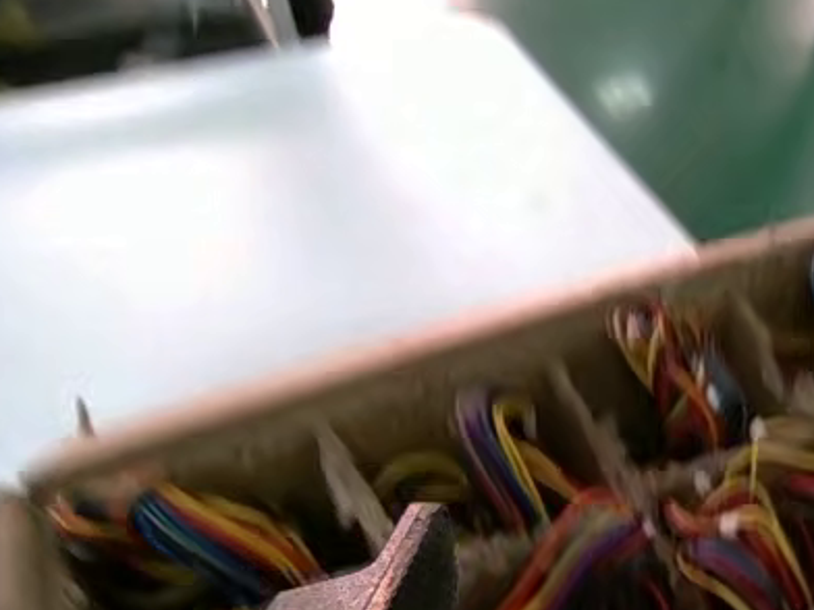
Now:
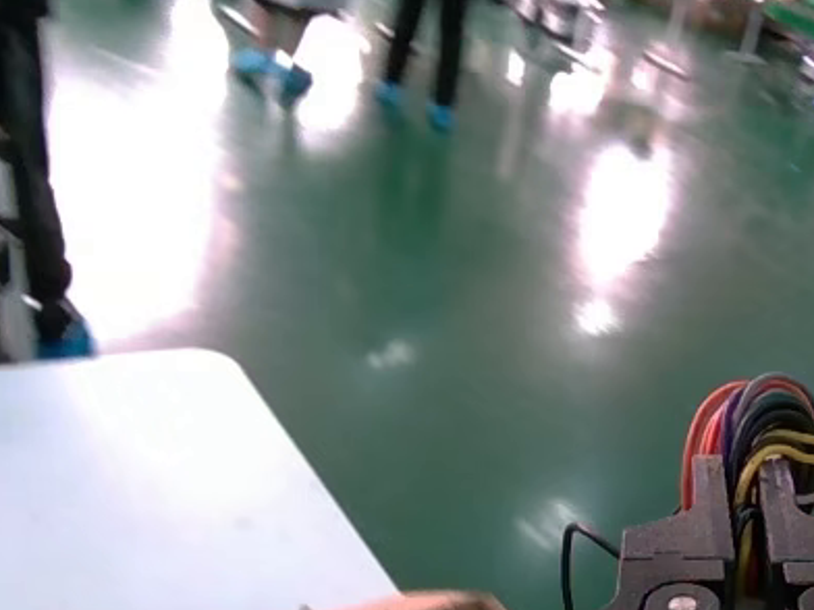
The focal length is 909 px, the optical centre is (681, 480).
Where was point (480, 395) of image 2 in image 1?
[749, 97]
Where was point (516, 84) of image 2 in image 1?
out of view
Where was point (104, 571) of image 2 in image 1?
[401, 255]
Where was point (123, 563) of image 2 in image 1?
[419, 246]
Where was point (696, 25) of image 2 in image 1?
out of view
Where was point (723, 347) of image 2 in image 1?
out of view
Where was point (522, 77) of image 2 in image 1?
out of view
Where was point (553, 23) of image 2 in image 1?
out of view
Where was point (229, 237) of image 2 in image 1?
out of view
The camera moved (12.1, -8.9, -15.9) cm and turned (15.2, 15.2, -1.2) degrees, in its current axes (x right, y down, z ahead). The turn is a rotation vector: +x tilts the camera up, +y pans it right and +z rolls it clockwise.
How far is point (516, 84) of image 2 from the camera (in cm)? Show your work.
In image 1: out of view, so can't triangulate
Depth by eye ≈ 485.5 cm
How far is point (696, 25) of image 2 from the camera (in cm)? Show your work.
In image 1: out of view, so can't triangulate
Depth by eye ≈ 686.9 cm
